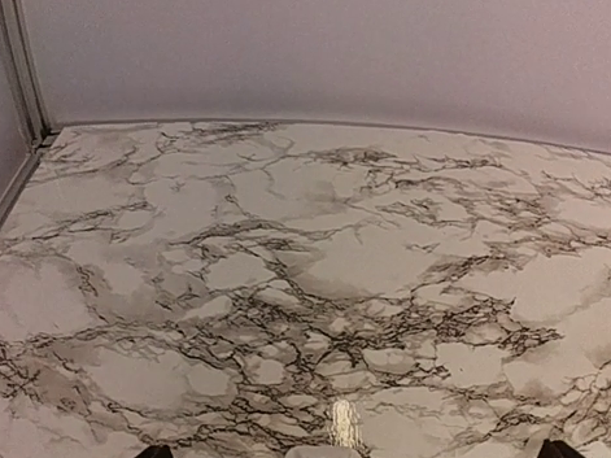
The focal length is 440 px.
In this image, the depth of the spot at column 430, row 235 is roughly 41.5 cm.
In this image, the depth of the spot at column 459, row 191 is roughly 47.0 cm.
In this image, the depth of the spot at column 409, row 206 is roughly 44.5 cm.
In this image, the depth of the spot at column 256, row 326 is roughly 33.3 cm.
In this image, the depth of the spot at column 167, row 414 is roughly 27.6 cm.
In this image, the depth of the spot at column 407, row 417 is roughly 28.3 cm.
